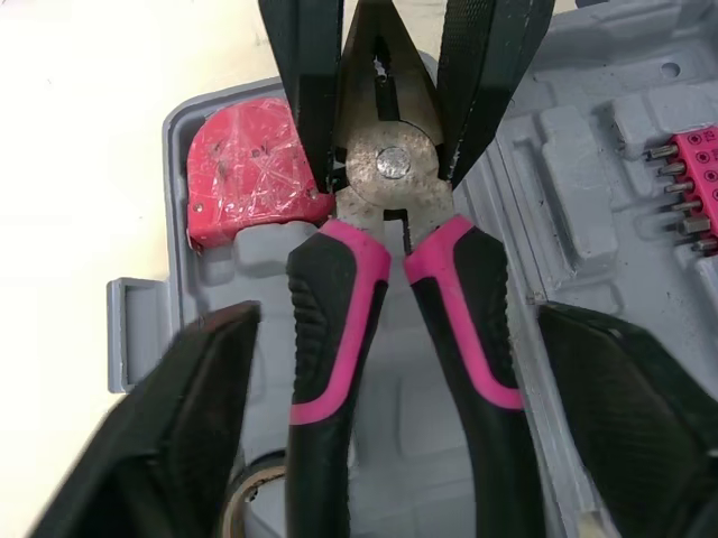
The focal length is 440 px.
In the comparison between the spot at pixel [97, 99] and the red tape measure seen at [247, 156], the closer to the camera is the red tape measure seen at [247, 156].
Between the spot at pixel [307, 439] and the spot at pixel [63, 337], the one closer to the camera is the spot at pixel [307, 439].
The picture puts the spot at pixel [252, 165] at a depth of 17.4 cm.
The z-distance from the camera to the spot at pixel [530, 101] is 18.2 cm.
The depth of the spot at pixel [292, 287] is 9.3 cm.
